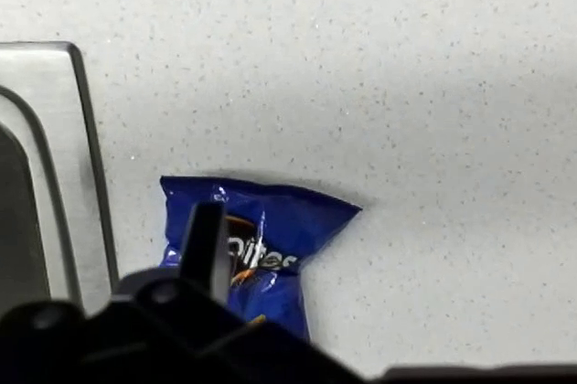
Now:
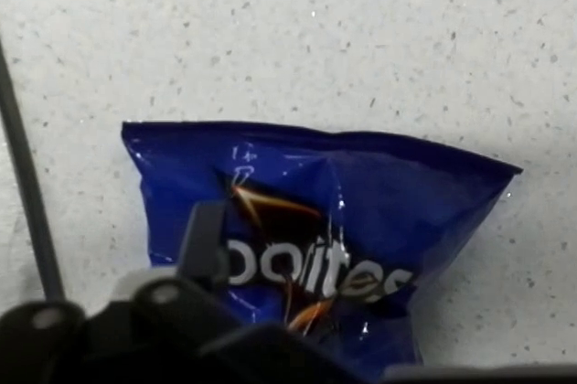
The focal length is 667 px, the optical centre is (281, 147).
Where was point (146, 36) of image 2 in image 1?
[172, 115]
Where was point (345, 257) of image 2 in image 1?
[263, 249]
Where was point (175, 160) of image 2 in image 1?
[186, 195]
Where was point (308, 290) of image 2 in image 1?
[244, 262]
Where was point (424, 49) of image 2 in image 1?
[323, 135]
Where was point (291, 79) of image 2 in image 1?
[248, 144]
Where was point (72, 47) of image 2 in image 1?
[131, 117]
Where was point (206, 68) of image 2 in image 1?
[203, 134]
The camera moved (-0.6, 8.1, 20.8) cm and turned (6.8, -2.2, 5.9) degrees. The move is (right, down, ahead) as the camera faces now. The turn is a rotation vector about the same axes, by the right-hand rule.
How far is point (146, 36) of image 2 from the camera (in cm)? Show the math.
Match in image 1: (172, 115)
Lens distortion: small
Corrected for the turn = (172, 115) rotated by (-6.8, 2.2, -5.9) degrees = (199, 204)
Shift in y = 204 - 36 = 168 px
Pixels from centre = 204 - 147 = 57 px
Depth = (focal length · move down - pixels from centre · move ahead) / shift = (667 · 8.1 - 57 · 20.8) / 168 = (5402.7 - 1185.6) / 168 = 4217.1 / 168 = 25.1 cm
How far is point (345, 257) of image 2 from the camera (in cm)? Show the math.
Match in image 1: (263, 249)
Lens distortion: small
Corrected for the turn = (263, 249) rotated by (-6.8, 2.2, -5.9) degrees = (303, 332)
Shift in y = 332 - 257 = 75 px
Pixels from centre = 332 - 147 = 185 px
Depth = (focal length · move down - pixels from centre · move ahead) / shift = (667 · 8.1 - 185 · 20.8) / 75 = (5402.7 - 3848) / 75 = 1554.7 / 75 = 20.7 cm
